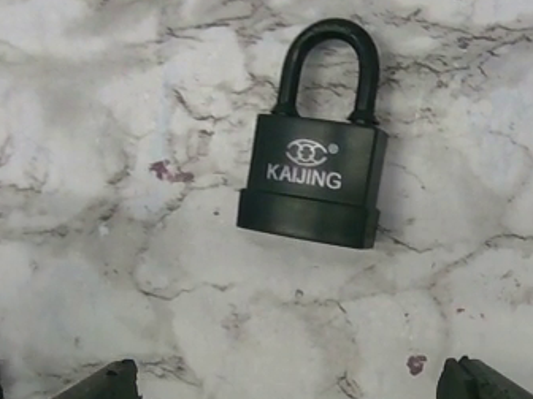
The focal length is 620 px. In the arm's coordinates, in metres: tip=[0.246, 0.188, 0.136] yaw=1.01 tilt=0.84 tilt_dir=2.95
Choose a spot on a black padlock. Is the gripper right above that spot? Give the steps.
Black padlock: at (316, 170)
Going straight down, the gripper lands at: (416, 310)
Gap right in the picture ≈ -0.032 m
Gap up in the picture ≈ 0.058 m
Picture right, in the arm's axes = (cos(yaw), sin(yaw)) = (cos(1.01), sin(1.01)) = (0.532, 0.847)
Picture up, in the arm's axes = (-sin(yaw), cos(yaw)) = (-0.847, 0.532)
Move = gap right * picture right + gap up * picture up = -0.032 * (0.532, 0.847) + 0.058 * (-0.847, 0.532) = (-0.066, 0.004) m
New position = tip + move = (0.246, 0.188) + (-0.066, 0.004) = (0.180, 0.192) m
Distance to move = sqrt((-0.066)^2 + 0.004^2) = 0.066 m
Lined up (within 0.02 m)? 0.066 >= 0.02, so no
